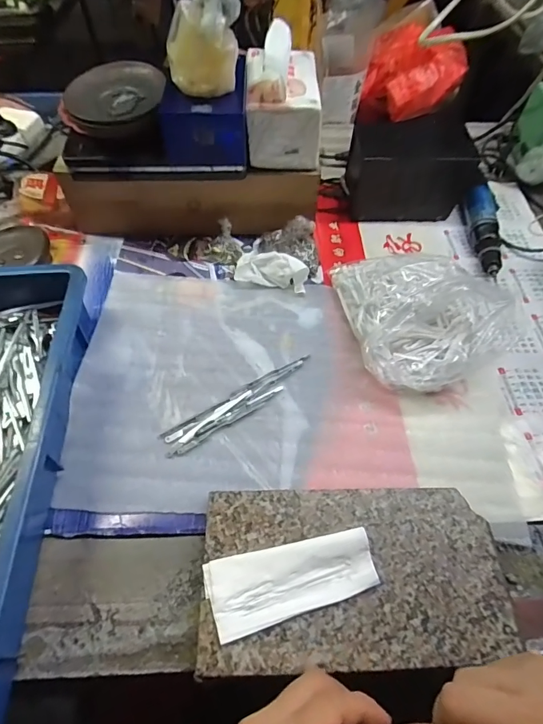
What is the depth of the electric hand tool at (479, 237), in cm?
58.6
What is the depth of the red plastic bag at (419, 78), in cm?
77.3
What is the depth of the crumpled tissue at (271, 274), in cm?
54.1
